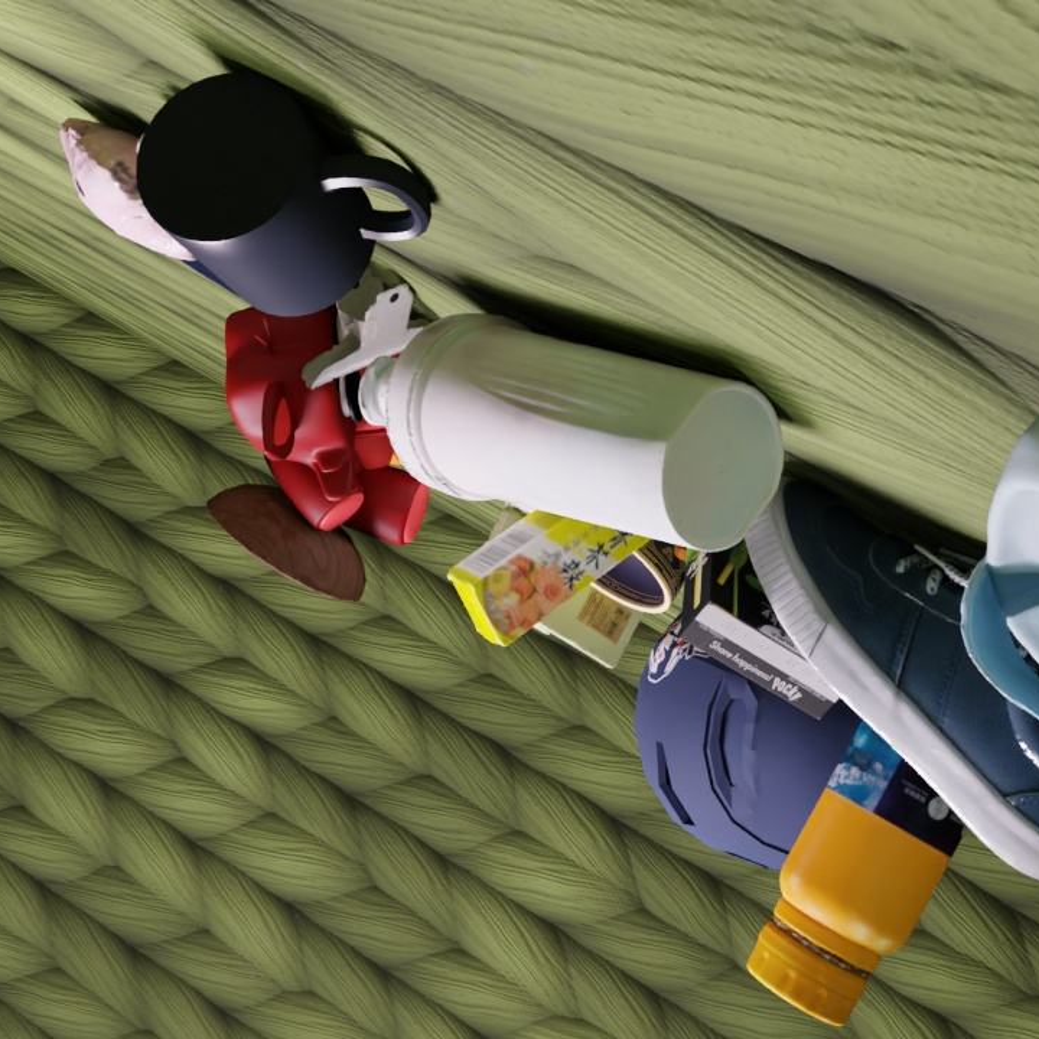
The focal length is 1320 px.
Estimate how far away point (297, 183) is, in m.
0.50
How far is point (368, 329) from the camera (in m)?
0.73
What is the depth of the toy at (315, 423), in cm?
82.5
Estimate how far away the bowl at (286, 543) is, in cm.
86.6
